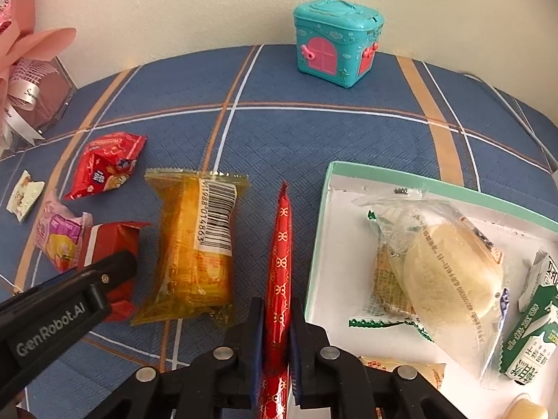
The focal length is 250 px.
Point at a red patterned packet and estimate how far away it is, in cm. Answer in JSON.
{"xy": [273, 396], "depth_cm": 8.5}
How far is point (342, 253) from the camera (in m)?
0.160
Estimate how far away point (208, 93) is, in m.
0.235
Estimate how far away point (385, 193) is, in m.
0.166
